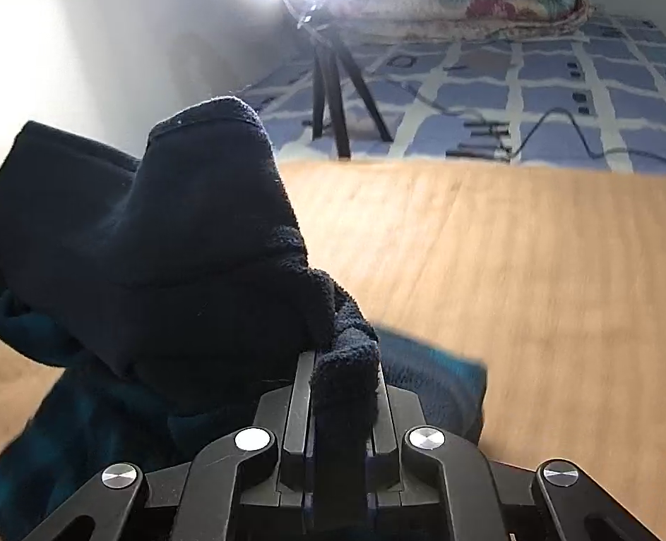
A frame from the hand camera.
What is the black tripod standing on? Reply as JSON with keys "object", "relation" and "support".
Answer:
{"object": "black tripod", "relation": "on", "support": "blue and white patterned cloth"}
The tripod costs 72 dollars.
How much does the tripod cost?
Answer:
72 dollars
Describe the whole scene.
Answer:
A black gripper holds a bunched piece of dark navy fabric over a light brown surface. Behind it, a black tripod and a dark cable rest on a blue and white patterned cloth. A bright light shines at the top, near a pale wall.
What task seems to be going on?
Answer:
The gripper seems to be picking up or folding a dark piece of fabric.
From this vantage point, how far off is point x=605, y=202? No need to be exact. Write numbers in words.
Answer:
three hundred forty-three millimetres
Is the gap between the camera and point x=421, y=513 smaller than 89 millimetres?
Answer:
yes
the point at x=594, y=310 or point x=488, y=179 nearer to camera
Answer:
the point at x=594, y=310
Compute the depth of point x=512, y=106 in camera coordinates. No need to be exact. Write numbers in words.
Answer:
five hundred fifty-two millimetres
